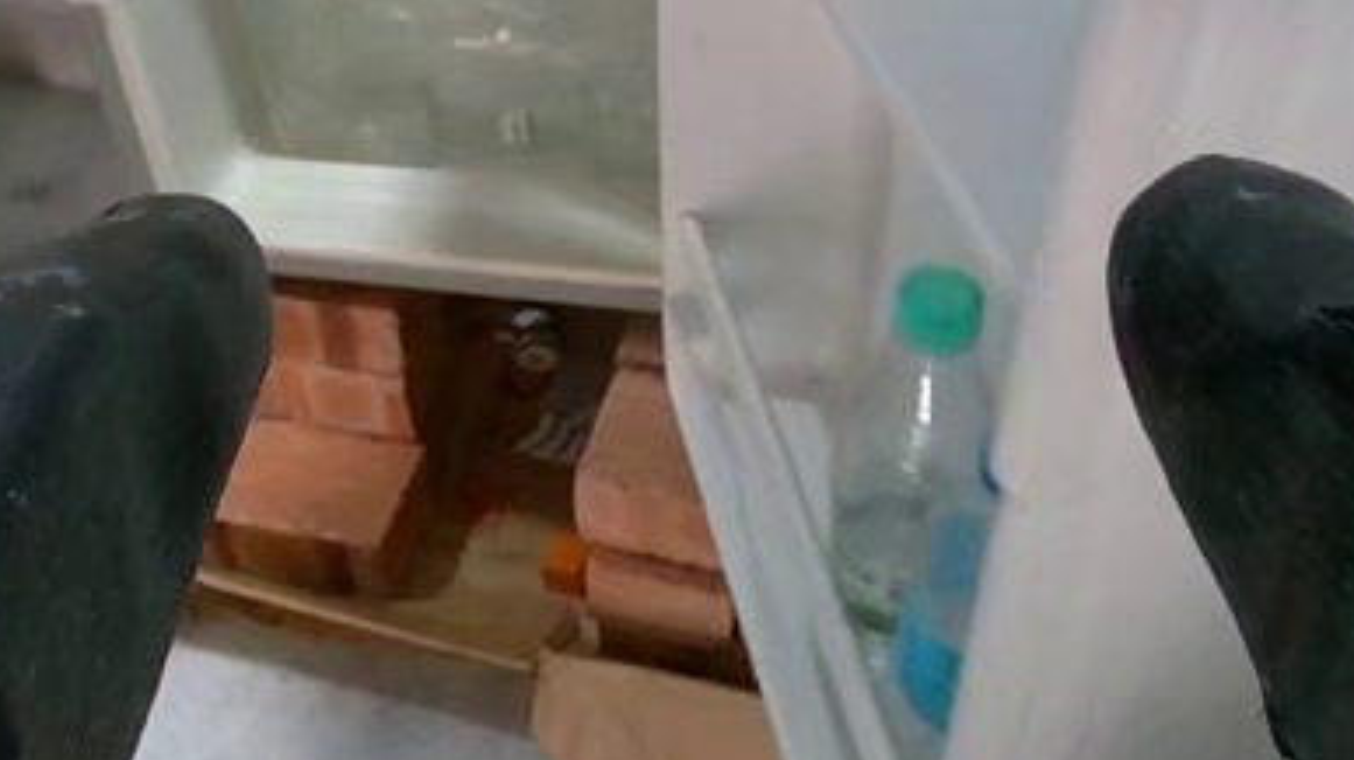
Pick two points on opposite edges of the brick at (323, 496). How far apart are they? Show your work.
True size: about 10.4 cm
Opposite edges: (305, 587), (335, 436)
Apparent size = sqrt((335 - 305)^2 + (587 - 436)^2) = 154 px
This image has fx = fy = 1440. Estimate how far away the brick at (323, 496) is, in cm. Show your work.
Depth = focal length * true size / apparent size = 1440 * 10.4 / 154 = 97.2 cm
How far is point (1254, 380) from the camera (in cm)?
8.1
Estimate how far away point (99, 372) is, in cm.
7.3
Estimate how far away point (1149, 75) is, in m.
0.227
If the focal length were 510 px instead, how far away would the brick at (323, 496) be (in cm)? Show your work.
Depth = focal length * true size / apparent size = 510 * 10.4 / 154 = 34.4 cm
